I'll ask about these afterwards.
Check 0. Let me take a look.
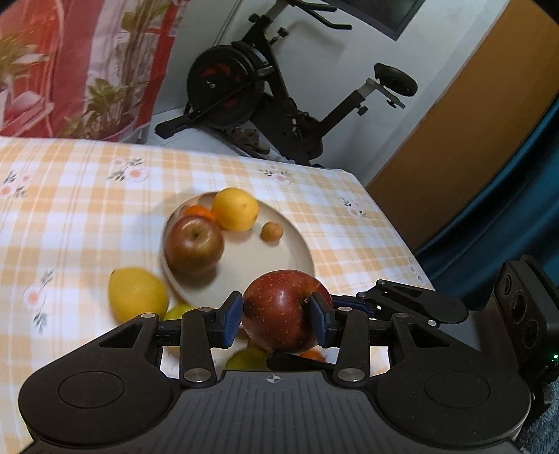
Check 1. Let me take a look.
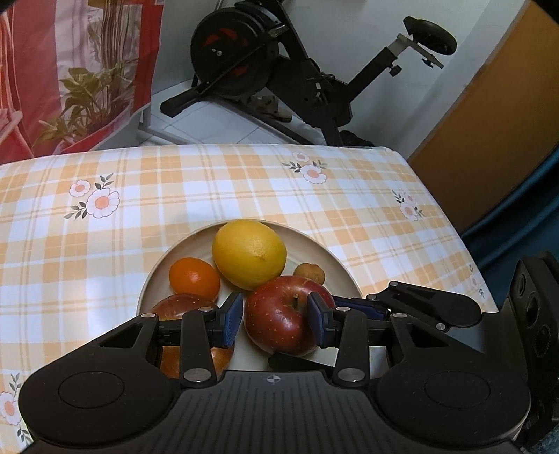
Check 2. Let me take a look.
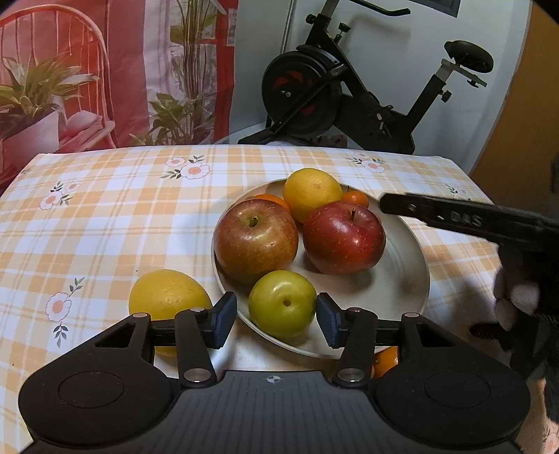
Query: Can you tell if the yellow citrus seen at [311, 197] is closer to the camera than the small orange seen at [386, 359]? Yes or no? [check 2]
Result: no
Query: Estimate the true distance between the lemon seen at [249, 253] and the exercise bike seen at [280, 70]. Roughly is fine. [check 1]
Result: ~107cm
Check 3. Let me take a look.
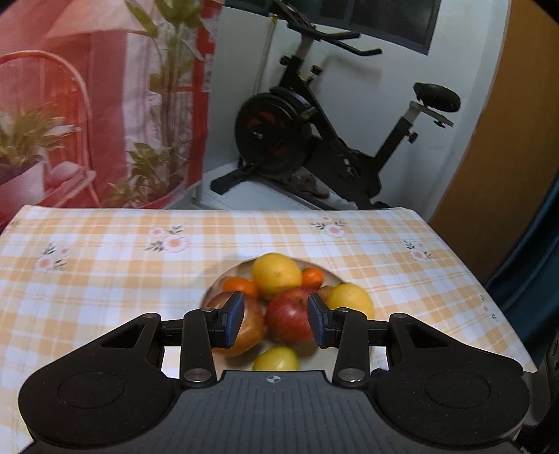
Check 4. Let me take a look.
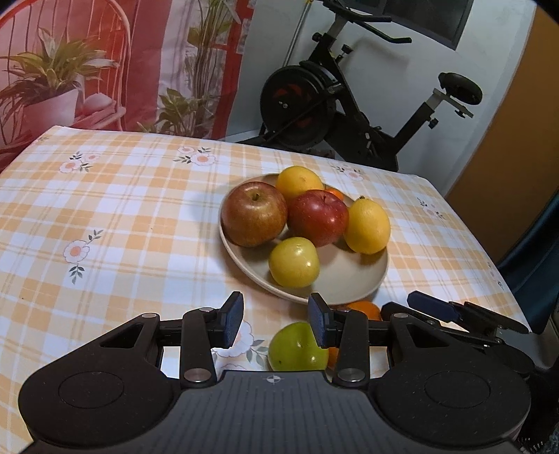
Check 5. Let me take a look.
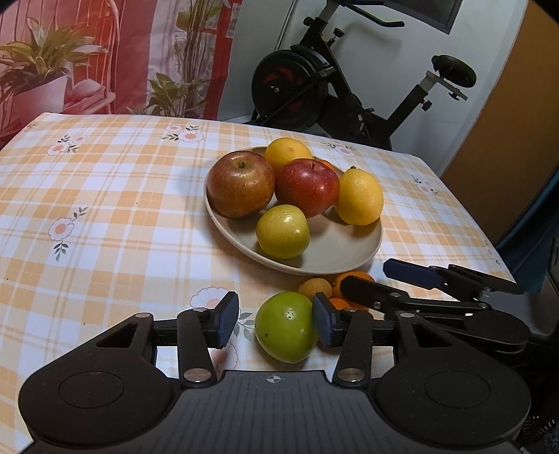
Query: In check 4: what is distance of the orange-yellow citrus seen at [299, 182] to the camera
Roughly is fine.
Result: ~29cm
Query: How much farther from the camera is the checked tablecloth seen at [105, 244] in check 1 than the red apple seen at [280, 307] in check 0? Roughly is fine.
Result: 7cm
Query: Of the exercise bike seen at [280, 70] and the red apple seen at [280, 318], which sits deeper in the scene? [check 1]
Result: the exercise bike
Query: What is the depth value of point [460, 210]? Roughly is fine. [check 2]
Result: ~14cm
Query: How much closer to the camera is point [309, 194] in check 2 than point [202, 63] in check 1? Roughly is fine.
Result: 81cm
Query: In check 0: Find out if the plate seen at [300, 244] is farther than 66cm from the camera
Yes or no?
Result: no
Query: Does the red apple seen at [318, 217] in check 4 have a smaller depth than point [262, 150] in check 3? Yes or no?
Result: yes
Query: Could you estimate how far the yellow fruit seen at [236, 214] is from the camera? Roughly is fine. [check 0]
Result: ~31cm
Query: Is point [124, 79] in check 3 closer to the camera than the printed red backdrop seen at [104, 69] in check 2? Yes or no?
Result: no
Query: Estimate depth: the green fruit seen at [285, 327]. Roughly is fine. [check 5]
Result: ~15cm
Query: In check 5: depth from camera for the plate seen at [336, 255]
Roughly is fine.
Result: ~26cm
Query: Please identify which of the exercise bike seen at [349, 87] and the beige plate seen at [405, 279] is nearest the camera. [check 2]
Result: the beige plate
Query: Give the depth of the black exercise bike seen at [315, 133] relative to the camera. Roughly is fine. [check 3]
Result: ~123cm
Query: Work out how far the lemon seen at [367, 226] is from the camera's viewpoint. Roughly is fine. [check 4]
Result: ~27cm
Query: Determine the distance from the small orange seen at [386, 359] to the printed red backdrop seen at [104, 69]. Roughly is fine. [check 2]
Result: ~70cm
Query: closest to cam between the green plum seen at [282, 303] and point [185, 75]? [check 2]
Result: the green plum seen at [282, 303]
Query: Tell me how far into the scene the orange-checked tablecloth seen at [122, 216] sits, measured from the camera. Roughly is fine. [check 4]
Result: ~26cm
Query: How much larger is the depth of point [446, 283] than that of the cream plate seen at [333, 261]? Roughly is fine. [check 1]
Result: ~8cm
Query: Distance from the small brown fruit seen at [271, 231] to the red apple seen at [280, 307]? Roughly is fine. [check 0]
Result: ~23cm
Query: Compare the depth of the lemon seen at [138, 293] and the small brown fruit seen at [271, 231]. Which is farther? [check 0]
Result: the small brown fruit
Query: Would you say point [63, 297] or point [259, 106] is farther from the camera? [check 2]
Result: point [259, 106]
